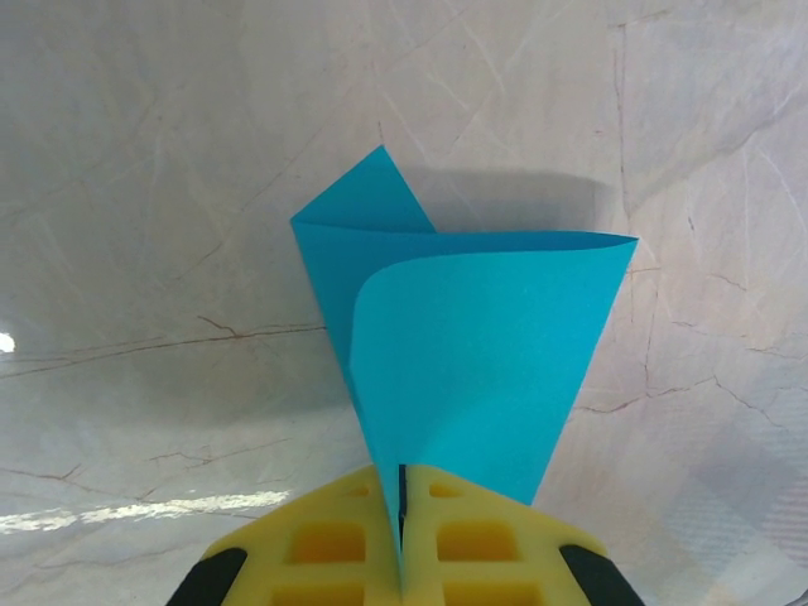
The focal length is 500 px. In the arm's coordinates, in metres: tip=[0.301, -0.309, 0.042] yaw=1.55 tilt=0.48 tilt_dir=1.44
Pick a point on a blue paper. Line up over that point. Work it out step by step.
Blue paper: pixel (463, 333)
Where the gripper would land: (354, 421)
Gap right in the picture ≈ 0.026 m
Gap up in the picture ≈ 0.017 m
Picture right, in the arm's axes = (cos(yaw), sin(yaw)) = (cos(1.55), sin(1.55)) = (0.021, 1.000)
Picture up, in the arm's axes = (-sin(yaw), cos(yaw)) = (-1.000, 0.021)
Move = gap right × picture right + gap up × picture up = 0.026 × (0.021, 1.000) + 0.017 × (-1.000, 0.021) = (-0.016, 0.026) m
Target = tip + move = (0.301, -0.309) + (-0.016, 0.026) = (0.285, -0.283) m
Distance to move = √((-0.016)² + 0.026²) = 0.031 m
Lined up already (within 0.02 m)? 0.031 ≥ 0.02, so no
